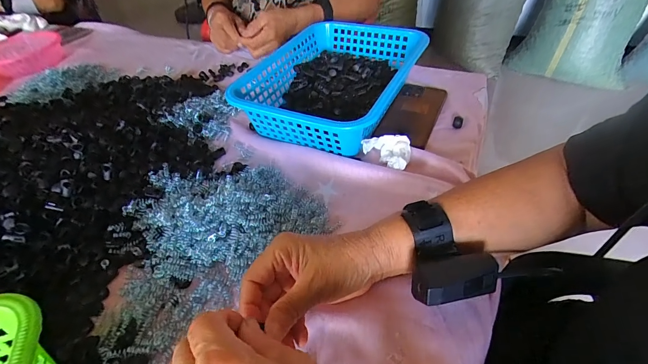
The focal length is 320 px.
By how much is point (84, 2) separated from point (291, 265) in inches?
58.38

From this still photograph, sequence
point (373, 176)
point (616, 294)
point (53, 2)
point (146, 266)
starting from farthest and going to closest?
point (53, 2) > point (373, 176) > point (146, 266) > point (616, 294)

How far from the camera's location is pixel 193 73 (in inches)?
26.31

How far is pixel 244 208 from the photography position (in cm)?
36.4

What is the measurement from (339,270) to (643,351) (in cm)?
21.2

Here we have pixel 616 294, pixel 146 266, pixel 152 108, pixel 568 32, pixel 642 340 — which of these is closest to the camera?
pixel 642 340

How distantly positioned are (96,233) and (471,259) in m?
0.383

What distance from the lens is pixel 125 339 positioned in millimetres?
289

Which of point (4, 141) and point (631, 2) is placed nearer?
point (4, 141)

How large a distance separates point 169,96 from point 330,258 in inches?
17.28

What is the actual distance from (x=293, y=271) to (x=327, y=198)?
14.9 centimetres

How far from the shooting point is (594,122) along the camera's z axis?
145.6 centimetres

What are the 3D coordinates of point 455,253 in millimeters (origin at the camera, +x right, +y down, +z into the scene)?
(114, 62, 280)

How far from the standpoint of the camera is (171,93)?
0.553m

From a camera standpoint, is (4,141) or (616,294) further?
(4,141)

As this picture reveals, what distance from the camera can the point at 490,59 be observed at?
60.50 inches

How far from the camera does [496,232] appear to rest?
0.964 ft

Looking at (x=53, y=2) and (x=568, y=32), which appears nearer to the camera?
(x=53, y=2)

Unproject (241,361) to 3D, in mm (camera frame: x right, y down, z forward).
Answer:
(-41, 90, 162)

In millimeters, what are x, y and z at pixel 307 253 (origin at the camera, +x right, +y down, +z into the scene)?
(-14, 60, 270)

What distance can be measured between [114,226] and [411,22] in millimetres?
1905

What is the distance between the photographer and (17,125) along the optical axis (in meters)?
0.385

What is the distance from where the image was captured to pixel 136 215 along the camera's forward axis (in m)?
0.373
